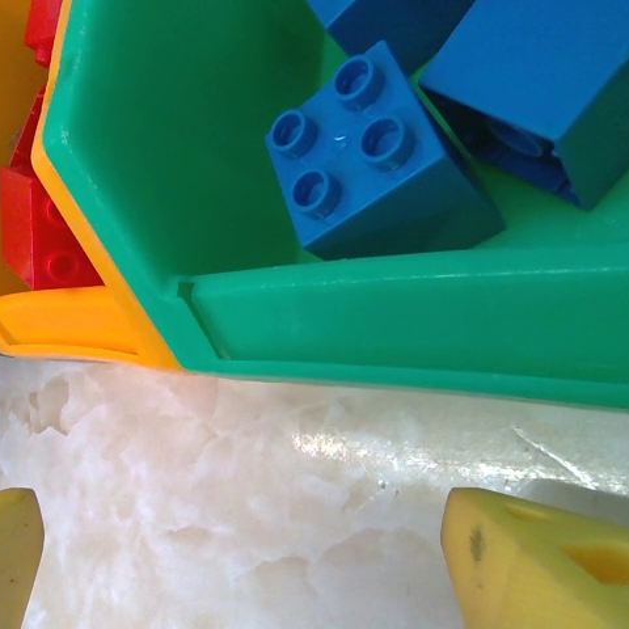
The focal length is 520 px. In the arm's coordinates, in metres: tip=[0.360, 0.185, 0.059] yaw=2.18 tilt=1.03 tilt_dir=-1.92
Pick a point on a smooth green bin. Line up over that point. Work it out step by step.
Smooth green bin: at (171, 92)
Spot straight below the gripper: (372, 508)
Error right in the image ≈ -0.007 m
Error up in the image ≈ 0.089 m
Image right, in the arm's axes = (cos(yaw), sin(yaw)) = (cos(2.18), sin(2.18)) = (-0.572, 0.820)
Image up, in the arm's axes = (-sin(yaw), cos(yaw)) = (-0.820, -0.572)
Move = error right × image right + error up × image up = -0.007 × (-0.572, 0.820) + 0.089 × (-0.820, -0.572) = (-0.069, -0.057) m
New position = tip + move = (0.360, 0.185) + (-0.069, -0.057) = (0.291, 0.128) m
Distance to move = √((-0.069)² + (-0.057)²) = 0.089 m
Already lined up (within 0.02 m)? 0.089 ≥ 0.02, so no
